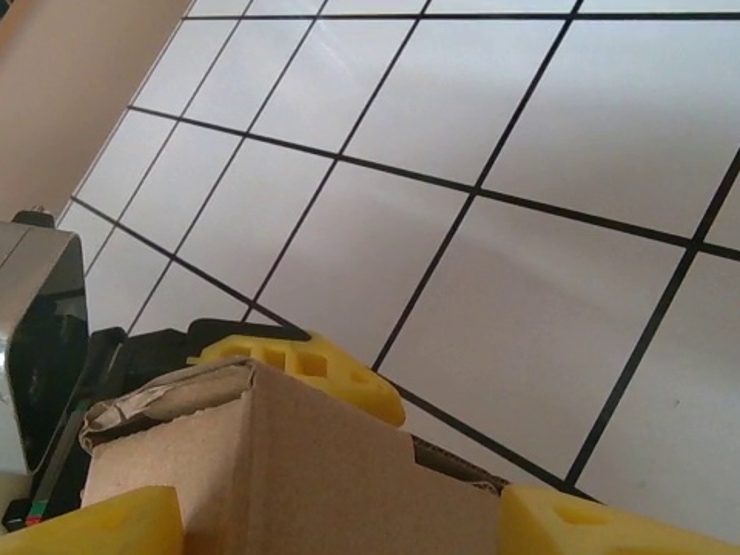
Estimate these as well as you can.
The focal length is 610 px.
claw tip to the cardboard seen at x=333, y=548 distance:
8 mm
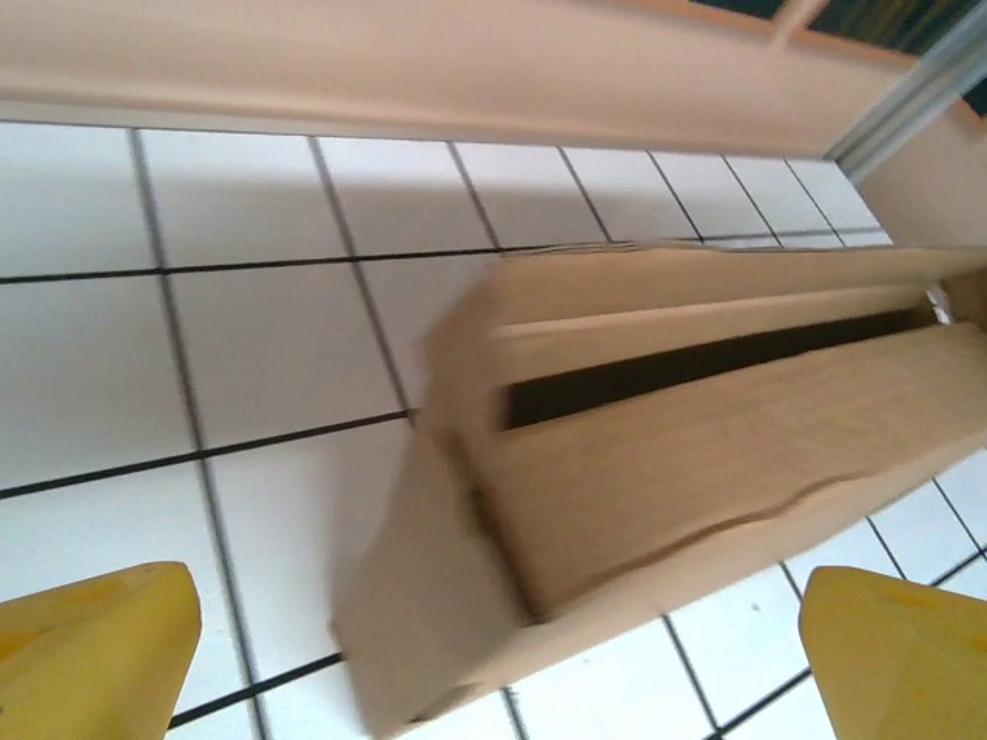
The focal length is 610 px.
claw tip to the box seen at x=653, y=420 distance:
85 mm
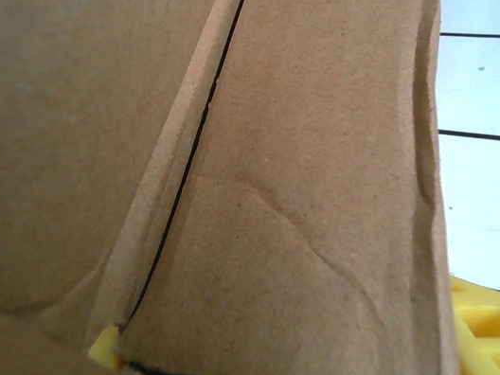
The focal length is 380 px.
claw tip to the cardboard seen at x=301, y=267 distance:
36 mm
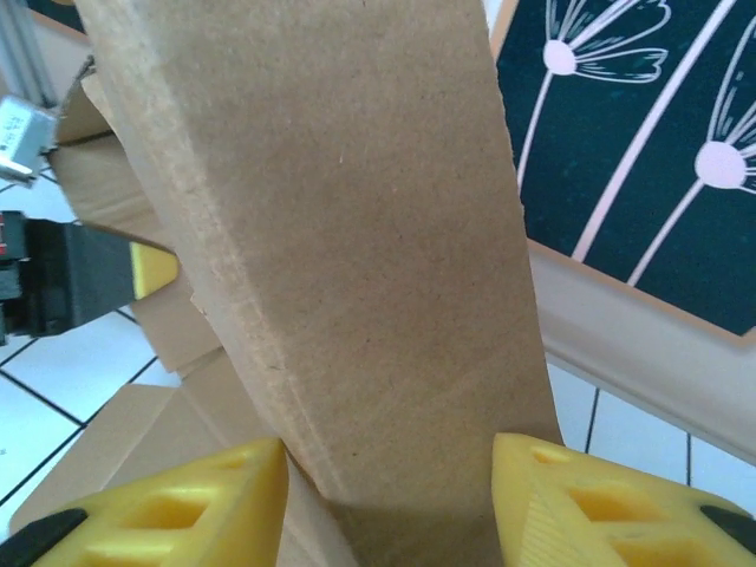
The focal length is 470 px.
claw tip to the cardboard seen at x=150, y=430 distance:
277 mm
